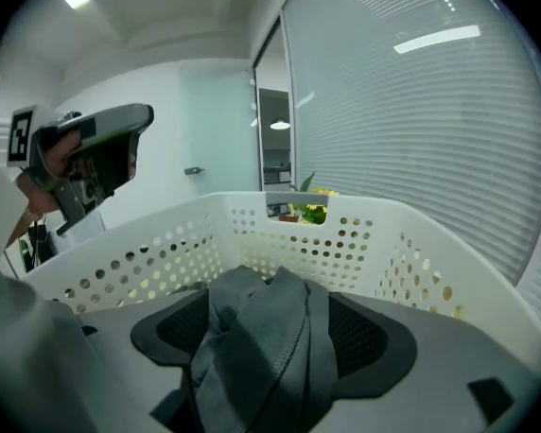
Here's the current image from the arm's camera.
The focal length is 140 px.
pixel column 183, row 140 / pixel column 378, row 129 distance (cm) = 180
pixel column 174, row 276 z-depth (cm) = 16
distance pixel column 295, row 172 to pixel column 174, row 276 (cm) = 93
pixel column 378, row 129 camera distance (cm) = 38
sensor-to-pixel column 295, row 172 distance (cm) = 95
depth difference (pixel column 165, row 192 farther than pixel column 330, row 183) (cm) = 83
